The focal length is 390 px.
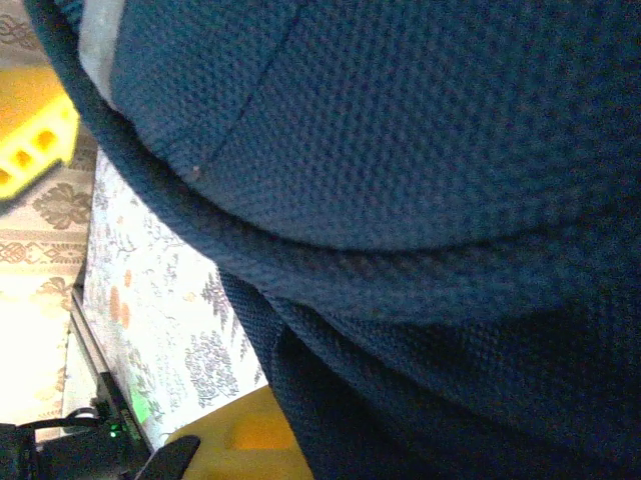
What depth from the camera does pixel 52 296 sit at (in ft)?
1.899

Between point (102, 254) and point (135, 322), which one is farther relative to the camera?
point (102, 254)

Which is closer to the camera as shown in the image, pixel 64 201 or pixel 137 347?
pixel 137 347

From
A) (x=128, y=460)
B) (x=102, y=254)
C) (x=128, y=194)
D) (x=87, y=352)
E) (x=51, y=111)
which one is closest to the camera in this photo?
(x=51, y=111)

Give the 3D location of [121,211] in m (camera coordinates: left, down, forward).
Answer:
(0.213, -0.030, 0.411)

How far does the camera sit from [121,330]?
40.6 centimetres

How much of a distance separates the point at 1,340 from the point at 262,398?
66.5cm

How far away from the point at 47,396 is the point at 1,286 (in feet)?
0.657

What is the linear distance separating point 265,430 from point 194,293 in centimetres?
22.1

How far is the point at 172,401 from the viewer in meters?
0.302

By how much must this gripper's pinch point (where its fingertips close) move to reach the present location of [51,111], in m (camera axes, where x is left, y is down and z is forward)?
(0.108, -0.086, 0.059)

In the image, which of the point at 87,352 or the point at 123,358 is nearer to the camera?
the point at 123,358

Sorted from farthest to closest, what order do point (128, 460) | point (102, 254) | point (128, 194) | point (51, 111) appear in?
point (102, 254) → point (128, 194) → point (128, 460) → point (51, 111)

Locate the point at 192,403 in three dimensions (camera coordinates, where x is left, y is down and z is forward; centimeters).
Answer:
(9.3, 11.7, 27.6)

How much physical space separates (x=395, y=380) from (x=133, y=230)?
38.2 centimetres

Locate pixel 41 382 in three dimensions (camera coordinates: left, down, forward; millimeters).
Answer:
(439, 222, 601)

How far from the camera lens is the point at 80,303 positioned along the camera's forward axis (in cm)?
55.0

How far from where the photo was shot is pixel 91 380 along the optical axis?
492 mm

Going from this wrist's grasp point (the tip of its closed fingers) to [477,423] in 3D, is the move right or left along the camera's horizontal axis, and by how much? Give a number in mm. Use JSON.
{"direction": "right", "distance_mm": 20}

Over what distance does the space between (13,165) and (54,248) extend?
492mm

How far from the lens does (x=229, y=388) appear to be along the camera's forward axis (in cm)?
23.9

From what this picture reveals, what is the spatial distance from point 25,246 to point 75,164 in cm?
13.3

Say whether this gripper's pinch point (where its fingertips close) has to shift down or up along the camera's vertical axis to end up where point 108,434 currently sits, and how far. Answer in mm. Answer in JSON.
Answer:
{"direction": "down", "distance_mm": 143}

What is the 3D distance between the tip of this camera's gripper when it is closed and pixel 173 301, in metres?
0.242

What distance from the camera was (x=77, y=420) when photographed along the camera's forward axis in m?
0.376

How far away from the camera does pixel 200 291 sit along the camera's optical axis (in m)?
0.271

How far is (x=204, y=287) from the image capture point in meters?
0.266
